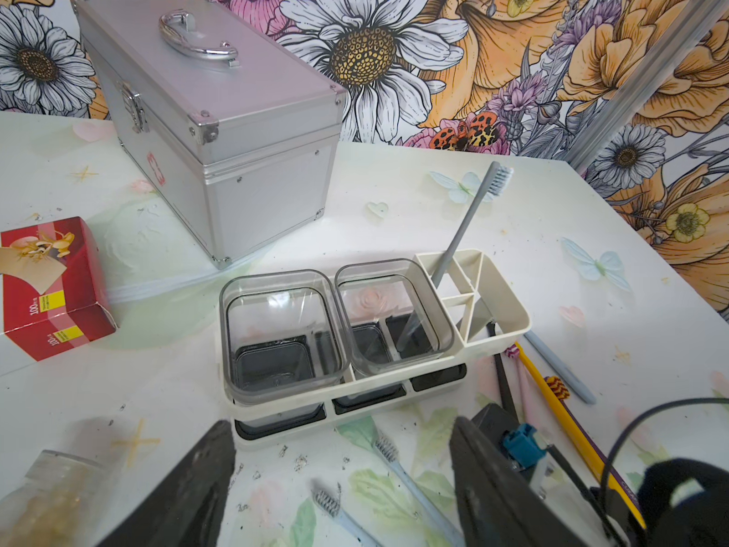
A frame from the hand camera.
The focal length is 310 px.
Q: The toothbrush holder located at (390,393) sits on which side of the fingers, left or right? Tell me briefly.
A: Right, that's it.
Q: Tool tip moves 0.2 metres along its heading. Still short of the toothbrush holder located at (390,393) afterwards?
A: no
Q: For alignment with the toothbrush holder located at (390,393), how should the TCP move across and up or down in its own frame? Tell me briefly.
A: It's 0.042 metres right and 0.135 metres down.
